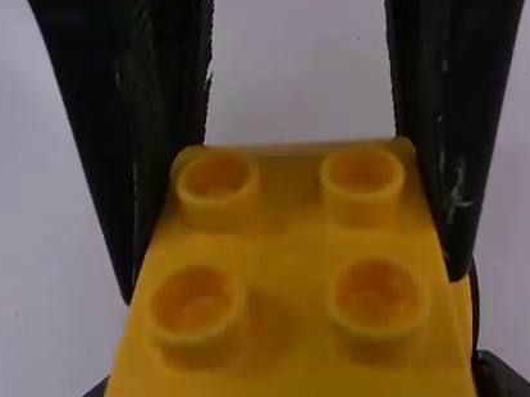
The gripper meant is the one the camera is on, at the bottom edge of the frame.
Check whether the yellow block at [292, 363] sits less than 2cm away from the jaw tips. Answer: no
